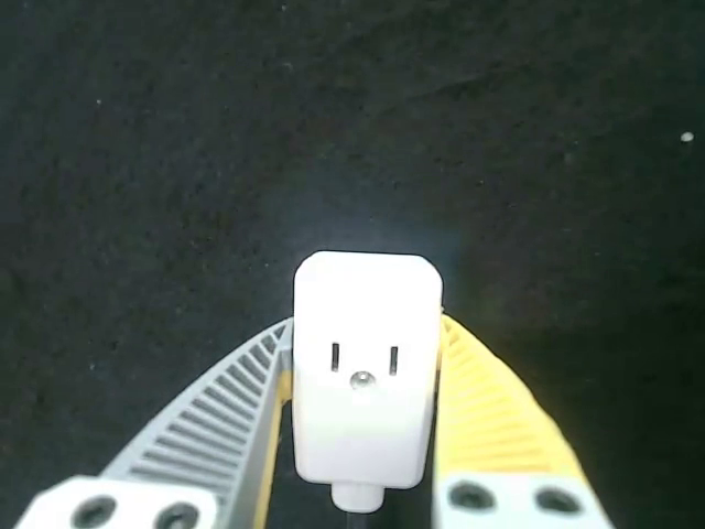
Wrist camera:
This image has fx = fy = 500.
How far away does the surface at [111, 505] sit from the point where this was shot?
7.3 centimeters
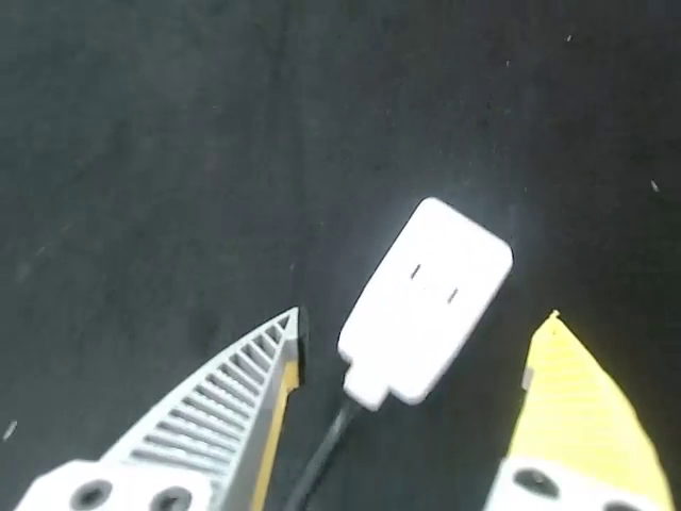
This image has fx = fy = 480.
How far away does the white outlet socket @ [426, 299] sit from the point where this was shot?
13.6 centimeters
